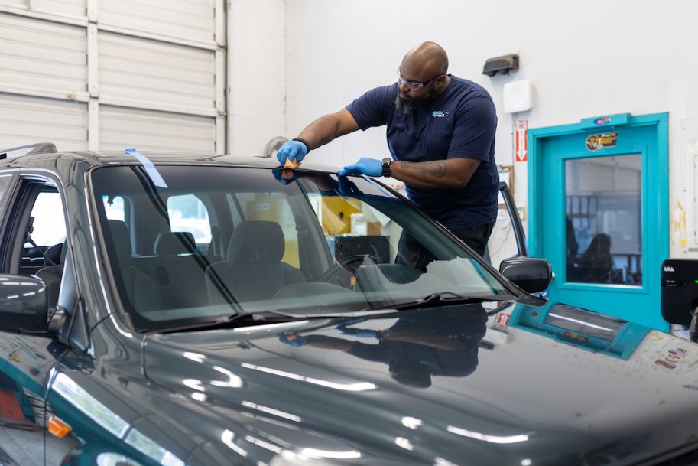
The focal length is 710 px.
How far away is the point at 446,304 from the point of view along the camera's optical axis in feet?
5.83

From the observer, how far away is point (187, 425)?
111 centimetres

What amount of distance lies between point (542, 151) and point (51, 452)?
5.70 m

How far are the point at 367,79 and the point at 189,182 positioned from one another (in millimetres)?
6409

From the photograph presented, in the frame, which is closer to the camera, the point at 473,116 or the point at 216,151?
the point at 473,116

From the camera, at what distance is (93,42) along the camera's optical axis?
26.1 feet

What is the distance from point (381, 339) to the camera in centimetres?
140

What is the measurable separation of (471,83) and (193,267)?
182 centimetres

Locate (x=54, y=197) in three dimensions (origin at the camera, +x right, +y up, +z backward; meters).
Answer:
(-0.80, 0.10, -1.90)

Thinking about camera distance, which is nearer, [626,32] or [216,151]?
[626,32]

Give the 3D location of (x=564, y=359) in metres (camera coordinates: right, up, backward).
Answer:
(0.40, -0.24, -1.33)

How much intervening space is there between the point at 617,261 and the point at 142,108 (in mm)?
5534

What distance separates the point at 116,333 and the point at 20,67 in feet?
23.4

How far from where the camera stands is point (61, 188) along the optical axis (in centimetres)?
178

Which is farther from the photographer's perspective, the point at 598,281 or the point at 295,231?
the point at 598,281

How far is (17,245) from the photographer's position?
84.6 inches

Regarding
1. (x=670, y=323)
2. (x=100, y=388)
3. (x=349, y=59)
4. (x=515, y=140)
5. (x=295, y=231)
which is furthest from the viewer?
(x=349, y=59)

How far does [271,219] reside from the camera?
6.88ft

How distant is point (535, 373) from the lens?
123 cm

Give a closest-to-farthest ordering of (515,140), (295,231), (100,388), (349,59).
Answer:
(100,388)
(295,231)
(515,140)
(349,59)

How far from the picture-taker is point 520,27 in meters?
6.49

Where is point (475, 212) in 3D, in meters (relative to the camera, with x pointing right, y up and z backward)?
(0.55, 0.09, -3.05)

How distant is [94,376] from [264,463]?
1.71 feet
